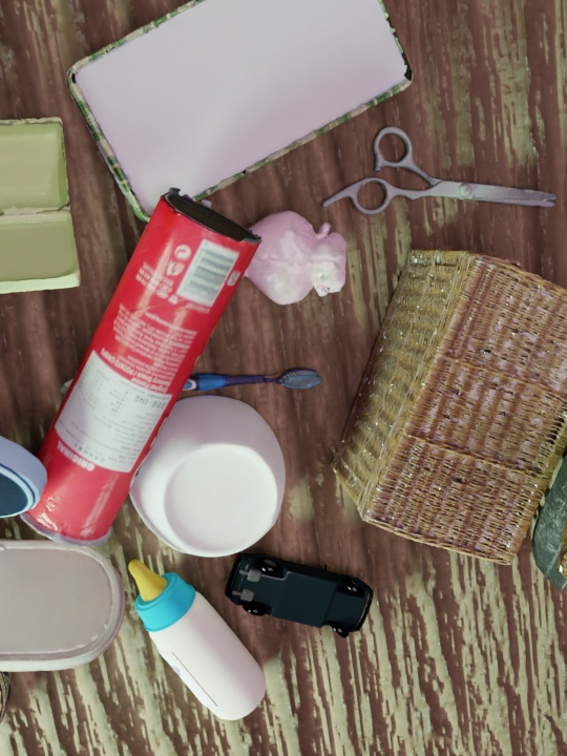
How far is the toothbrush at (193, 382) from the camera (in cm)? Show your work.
Edges: (64, 382), (322, 379)
Actual span parallel to the image plane ≈ 18.3 cm
Span in the image = √((322 - 64)² + (382 - 379)²) = 258 px
Focal length ≈ 960 px
Depth = focal length · actual span / span in the image = 960 · 18.3 / 258 = 68.1 cm
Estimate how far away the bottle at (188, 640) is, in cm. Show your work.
Edges: (130, 561), (254, 710)
Actual span parallel to the image plane ≈ 14.3 cm
Span in the image = √((254 - 130)² + (710 - 561)²) = 194 px
Depth = focal length · actual span / span in the image = 960 · 14.3 / 194 = 70.8 cm
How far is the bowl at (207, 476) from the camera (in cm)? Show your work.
Edges: (207, 395), (207, 557)
Actual span parallel to the image plane ≈ 11.4 cm
Span in the image = 557 - 395 = 162 px
Depth = focal length · actual span / span in the image = 960 · 11.4 / 162 = 67.6 cm
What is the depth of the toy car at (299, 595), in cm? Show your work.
Edges: (229, 576), (368, 611)
Actual span parallel to the image plane ≈ 10.9 cm
Span in the image = √((368 - 229)² + (611 - 576)²) = 143 px
Depth = focal length · actual span / span in the image = 960 · 10.9 / 143 = 73.2 cm
